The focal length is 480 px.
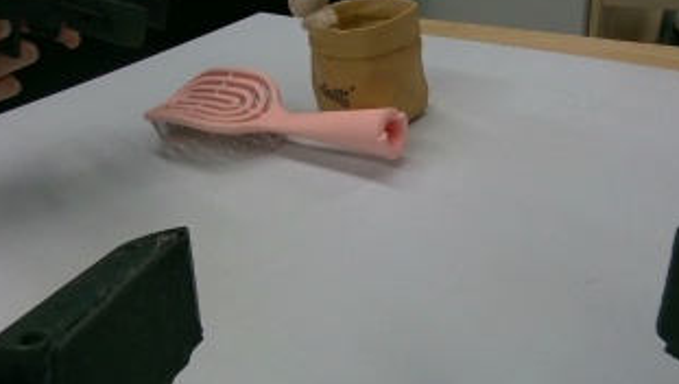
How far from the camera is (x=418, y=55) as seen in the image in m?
0.318

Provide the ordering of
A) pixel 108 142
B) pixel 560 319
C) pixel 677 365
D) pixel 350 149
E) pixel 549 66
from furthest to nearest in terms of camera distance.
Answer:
pixel 108 142, pixel 549 66, pixel 350 149, pixel 560 319, pixel 677 365

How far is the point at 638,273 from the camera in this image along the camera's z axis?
0.190 metres

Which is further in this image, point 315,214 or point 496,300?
point 315,214

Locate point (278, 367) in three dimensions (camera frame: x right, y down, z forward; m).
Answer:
(-0.025, 0.072, 0.195)

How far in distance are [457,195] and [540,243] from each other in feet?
0.190

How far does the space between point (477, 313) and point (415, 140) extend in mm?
154

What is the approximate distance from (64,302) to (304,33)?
0.555 m

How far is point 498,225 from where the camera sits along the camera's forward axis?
0.235 m

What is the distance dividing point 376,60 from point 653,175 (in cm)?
17.3

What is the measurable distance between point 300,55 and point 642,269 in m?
0.408

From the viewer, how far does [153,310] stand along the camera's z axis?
0.257 feet

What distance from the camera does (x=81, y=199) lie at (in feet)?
1.152

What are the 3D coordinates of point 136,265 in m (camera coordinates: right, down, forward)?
(-0.032, 0.012, 0.077)

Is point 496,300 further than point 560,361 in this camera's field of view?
Yes

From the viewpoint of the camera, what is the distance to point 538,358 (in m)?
0.170

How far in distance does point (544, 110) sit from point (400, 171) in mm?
115

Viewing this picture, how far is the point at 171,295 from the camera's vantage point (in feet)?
0.272

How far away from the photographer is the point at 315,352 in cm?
19.7

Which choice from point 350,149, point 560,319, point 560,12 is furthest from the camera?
point 560,12

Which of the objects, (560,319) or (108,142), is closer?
(560,319)

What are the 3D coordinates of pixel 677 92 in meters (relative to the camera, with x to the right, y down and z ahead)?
(0.227, -0.067, 0.300)

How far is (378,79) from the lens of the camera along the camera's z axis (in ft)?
1.008
